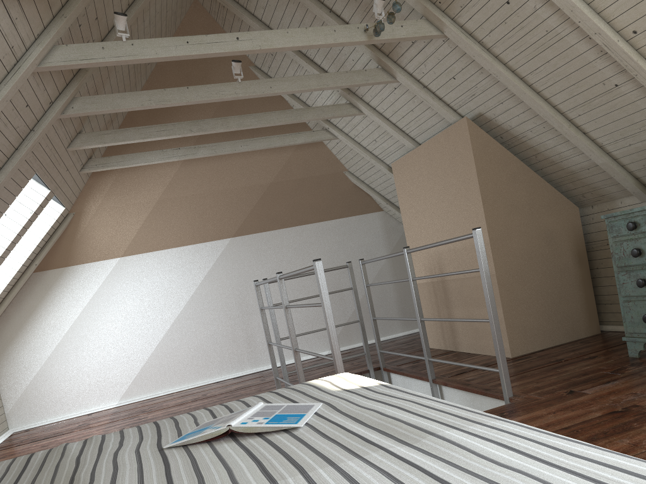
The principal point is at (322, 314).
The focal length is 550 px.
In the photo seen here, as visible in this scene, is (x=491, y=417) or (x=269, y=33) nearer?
(x=491, y=417)

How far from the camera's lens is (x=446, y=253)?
400 cm

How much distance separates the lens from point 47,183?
11.8 feet

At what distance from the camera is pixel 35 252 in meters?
4.40

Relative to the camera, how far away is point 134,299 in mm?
4983

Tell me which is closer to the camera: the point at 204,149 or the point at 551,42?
the point at 551,42

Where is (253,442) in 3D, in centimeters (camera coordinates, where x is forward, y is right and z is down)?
(103, -13, 24)

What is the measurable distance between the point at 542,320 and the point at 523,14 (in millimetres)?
1821

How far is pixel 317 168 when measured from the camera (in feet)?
16.8

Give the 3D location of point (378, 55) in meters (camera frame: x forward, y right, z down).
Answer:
(3.40, 0.34, -1.59)

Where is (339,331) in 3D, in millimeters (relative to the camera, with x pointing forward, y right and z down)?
(5542, 167, 178)

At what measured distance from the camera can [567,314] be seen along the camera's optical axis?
3.65m

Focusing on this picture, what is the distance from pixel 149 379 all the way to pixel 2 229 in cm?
185

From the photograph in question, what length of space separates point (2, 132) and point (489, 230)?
8.90 ft

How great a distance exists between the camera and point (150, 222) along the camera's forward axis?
486 cm

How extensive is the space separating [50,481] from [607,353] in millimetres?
2962

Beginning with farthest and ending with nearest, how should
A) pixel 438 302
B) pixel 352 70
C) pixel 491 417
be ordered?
pixel 438 302, pixel 352 70, pixel 491 417

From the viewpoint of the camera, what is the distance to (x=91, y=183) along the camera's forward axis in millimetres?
4486

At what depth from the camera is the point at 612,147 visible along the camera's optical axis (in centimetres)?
310

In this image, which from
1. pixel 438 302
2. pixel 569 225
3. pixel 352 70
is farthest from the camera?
pixel 438 302

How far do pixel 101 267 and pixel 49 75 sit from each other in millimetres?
2460

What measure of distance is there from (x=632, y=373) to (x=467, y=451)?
225 cm

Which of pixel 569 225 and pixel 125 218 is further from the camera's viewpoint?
pixel 125 218
